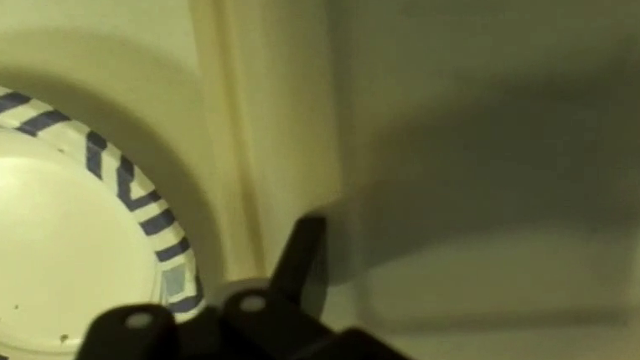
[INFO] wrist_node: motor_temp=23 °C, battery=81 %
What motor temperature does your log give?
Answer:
23 °C
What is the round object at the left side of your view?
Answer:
It looks like a paper plate or shallow bowl.
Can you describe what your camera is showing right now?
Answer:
I see part of a white plate with a dark blue patterned rim on a pale surface, with my dark gripper at the bottom and a shadow to the right.
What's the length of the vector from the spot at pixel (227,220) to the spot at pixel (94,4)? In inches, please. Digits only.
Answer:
3.5
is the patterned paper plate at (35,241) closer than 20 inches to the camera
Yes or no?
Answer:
Yes.
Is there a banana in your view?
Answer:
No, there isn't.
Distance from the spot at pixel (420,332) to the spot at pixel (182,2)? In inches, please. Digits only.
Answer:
5.2
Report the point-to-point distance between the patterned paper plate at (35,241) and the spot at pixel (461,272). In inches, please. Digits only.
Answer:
6.7
